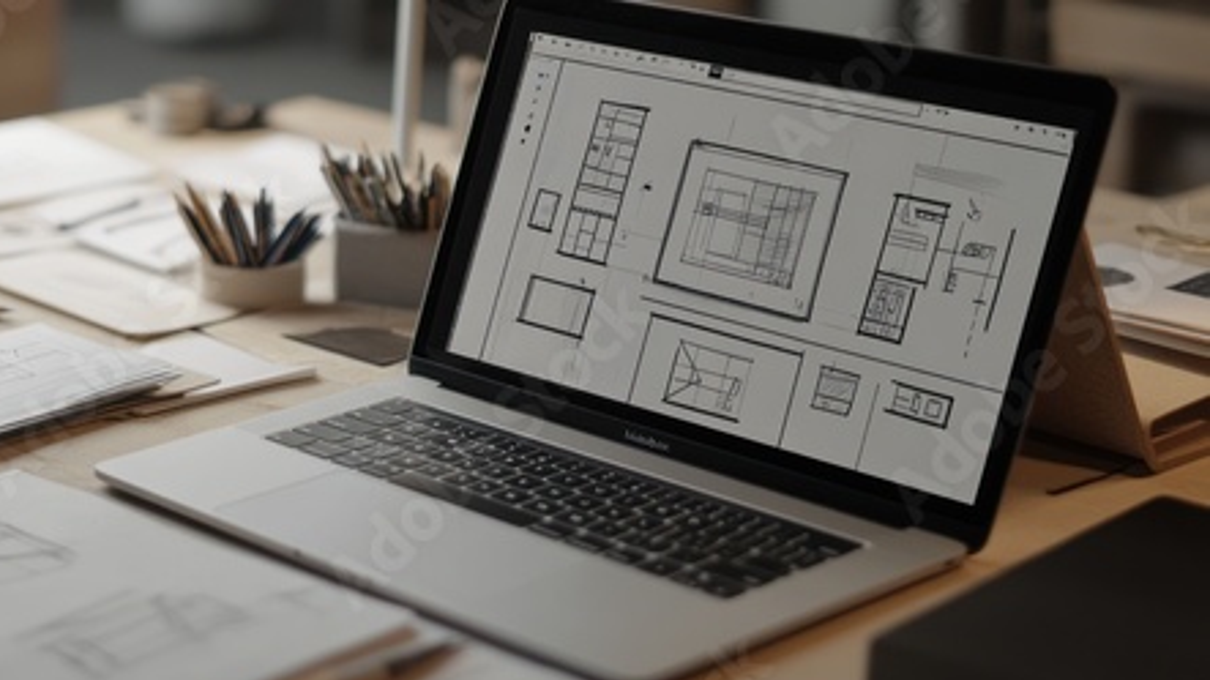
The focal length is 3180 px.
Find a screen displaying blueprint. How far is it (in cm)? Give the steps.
Position in the image: (763, 258)
Endpoints: (490, 197), (1025, 312)
Size in the image = sqrt((1025 - 490)^2 + (312 - 197)^2) = 547 px
True size: about 27.2 cm
Distance = focal length * true size / size in the image = 3180 * 27.2 / 547 = 158.1 cm
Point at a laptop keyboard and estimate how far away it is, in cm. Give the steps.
Position in the image: (569, 498)
Endpoints: (274, 432), (853, 547)
Size in the image = sqrt((853 - 274)^2 + (547 - 432)^2) = 590 px
True size: about 28.4 cm
Distance = focal length * true size / size in the image = 3180 * 28.4 / 590 = 153.1 cm
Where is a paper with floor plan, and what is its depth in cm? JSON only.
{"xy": [105, 293], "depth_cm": 188.7}
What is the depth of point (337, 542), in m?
1.474
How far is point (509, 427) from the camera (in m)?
1.621
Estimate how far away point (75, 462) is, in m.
1.593
